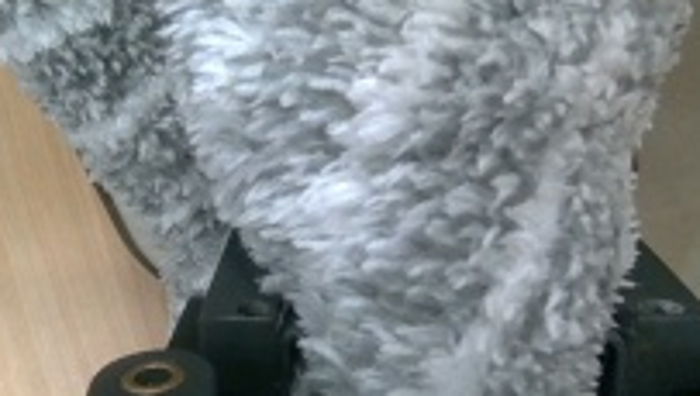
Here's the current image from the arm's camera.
- Which would the camera see as farther away: the point at [101, 201] or the point at [253, 191]?
= point at [101, 201]
- Depth reading at the point at [232, 290] in inches? Just the number.
= 3.2
- So how far away from us is the point at [567, 270] in this picture in inches? Just the number.
= 3.0
- Quick one: depth of the point at [8, 18] in inches? Just the number.
= 3.7
- Report the point-to-point distance between the point at [232, 290] and the point at [546, 332]. (in inches) Just the number.
= 1.3
- Tell me how far into the scene the point at [284, 387] sits, measured from the camera. (in inches) Just the number.
= 3.1
